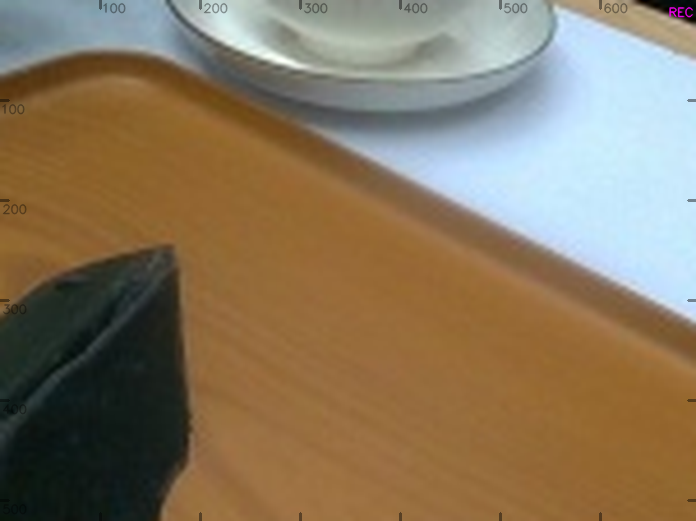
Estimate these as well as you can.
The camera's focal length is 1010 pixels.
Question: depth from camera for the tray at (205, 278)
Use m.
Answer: 0.33m.

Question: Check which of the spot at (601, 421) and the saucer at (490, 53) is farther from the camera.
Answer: The saucer at (490, 53).

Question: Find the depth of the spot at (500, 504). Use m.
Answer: 0.26m.

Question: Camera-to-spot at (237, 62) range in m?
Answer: 0.42m.

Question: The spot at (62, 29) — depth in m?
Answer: 0.48m.

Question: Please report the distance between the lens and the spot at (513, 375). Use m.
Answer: 0.30m.

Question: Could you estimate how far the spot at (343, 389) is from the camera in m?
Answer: 0.30m.

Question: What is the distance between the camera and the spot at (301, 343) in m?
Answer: 0.31m.

